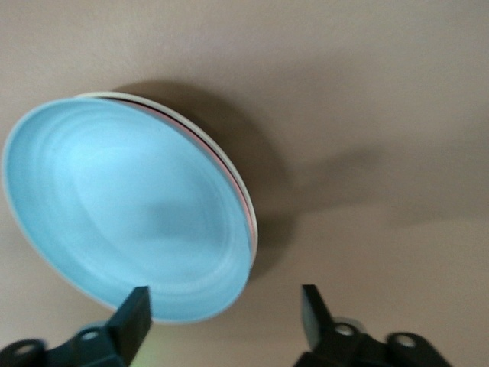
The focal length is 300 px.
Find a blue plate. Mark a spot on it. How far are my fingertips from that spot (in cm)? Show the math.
Where the fingertips would meet: pixel (226, 292), depth: about 16.4 cm
Blue plate: pixel (121, 200), depth: about 24.8 cm
Ahead = object depth - fingertip depth = 24.8 - 16.4 = 8.4 cm
Right of the fingertips: about -9.5 cm
Down from the fingertips: about -4.6 cm
Distance = sqrt(ahead^2 + right^2 + down^2) = sqrt(8.4^2 + (-9.5)^2 + (-4.6)^2) = 13.5 cm
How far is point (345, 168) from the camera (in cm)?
20.7
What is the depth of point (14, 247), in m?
0.335
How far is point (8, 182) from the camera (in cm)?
23.1
